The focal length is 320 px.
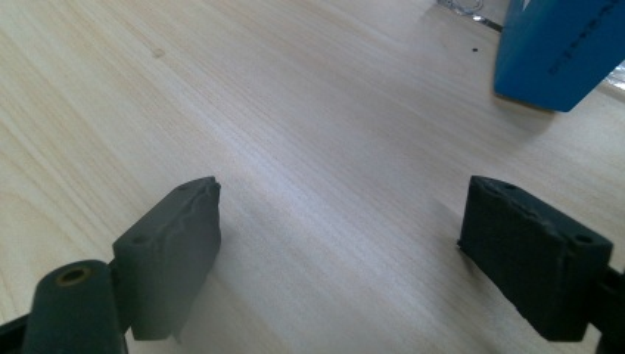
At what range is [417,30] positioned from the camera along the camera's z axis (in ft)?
0.501

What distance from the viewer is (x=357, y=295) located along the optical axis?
9.5cm

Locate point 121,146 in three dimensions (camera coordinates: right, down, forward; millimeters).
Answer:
(-73, -11, 122)

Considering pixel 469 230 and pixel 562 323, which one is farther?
pixel 469 230

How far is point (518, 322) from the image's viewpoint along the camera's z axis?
0.297 ft

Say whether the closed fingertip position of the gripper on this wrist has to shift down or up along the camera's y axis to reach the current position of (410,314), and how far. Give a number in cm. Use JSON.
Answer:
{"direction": "down", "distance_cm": 3.3}

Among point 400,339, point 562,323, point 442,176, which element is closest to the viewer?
point 562,323

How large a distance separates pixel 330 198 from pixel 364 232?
0.053ft

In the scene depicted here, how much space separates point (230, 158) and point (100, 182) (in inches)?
1.84

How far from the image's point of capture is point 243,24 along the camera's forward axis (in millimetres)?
157

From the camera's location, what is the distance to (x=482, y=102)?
130 millimetres

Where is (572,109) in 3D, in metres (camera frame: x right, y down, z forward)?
(0.105, -0.027, 0.128)

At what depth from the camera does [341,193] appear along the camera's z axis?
11.1 centimetres

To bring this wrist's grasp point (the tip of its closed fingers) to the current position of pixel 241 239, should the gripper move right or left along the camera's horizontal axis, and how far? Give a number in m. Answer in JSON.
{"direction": "left", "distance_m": 0.032}

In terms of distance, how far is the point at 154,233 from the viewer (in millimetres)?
62

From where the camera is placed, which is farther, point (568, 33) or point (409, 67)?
point (409, 67)

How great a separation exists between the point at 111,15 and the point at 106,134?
0.257 feet

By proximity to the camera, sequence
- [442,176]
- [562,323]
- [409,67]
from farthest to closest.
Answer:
[409,67] > [442,176] > [562,323]

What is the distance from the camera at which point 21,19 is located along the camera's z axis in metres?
0.161

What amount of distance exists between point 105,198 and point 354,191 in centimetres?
8.7

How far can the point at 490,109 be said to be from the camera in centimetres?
12.8

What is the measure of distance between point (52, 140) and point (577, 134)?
0.203 metres

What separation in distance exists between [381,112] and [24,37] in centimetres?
17.4

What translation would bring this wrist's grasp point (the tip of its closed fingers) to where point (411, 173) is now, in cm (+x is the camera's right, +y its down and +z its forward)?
(2.7, -0.8, 0.2)

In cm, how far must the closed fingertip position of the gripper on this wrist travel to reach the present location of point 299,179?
1.4

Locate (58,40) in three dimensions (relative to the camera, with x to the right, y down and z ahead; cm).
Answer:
(-12.2, -6.5, 15.3)
